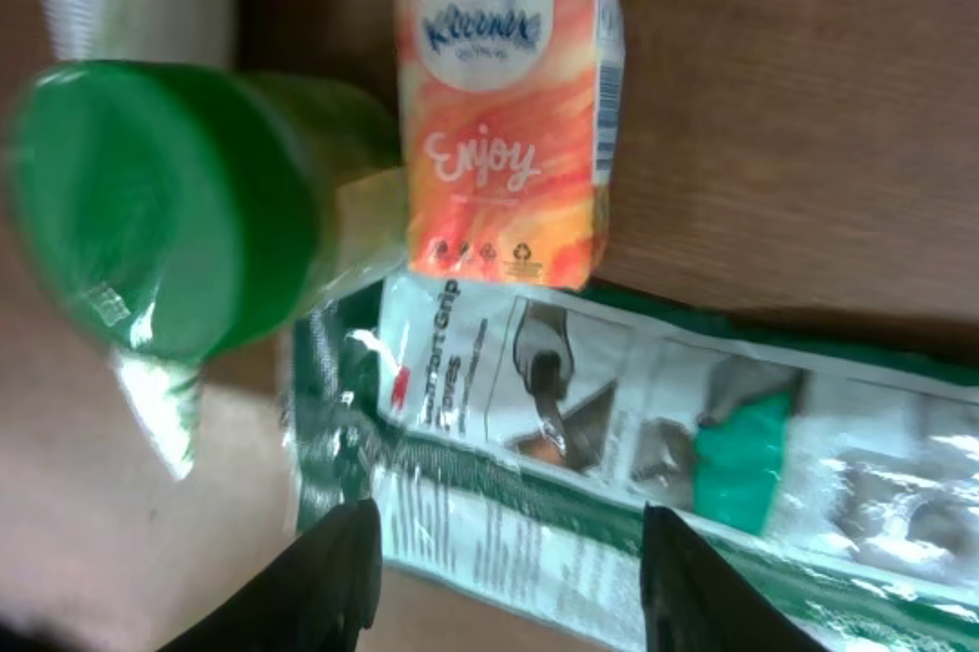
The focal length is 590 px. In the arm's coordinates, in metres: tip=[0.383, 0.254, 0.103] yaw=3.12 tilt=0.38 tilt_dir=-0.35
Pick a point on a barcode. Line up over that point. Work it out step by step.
Barcode: pixel (610, 71)
Where the gripper would land: (599, 357)
Offset right in the picture ≈ -0.001 m
Offset up in the picture ≈ 0.079 m
Picture right, in the arm's axes = (cos(yaw), sin(yaw)) = (cos(3.12), sin(3.12)) = (-1.000, 0.022)
Picture up, in the arm's axes = (-sin(yaw), cos(yaw)) = (-0.022, -1.000)
Move = offset right × picture right + offset up × picture up = -0.001 × (-1.000, 0.022) + 0.079 × (-0.022, -1.000) = (-0.001, -0.079) m
Goal = tip + move = (0.383, 0.254) + (-0.001, -0.079) = (0.382, 0.175) m
Distance to move = √((-0.001)² + (-0.079)²) = 0.079 m
Lined up before the move (within 0.02 m)? 0.079 ≥ 0.02, so no
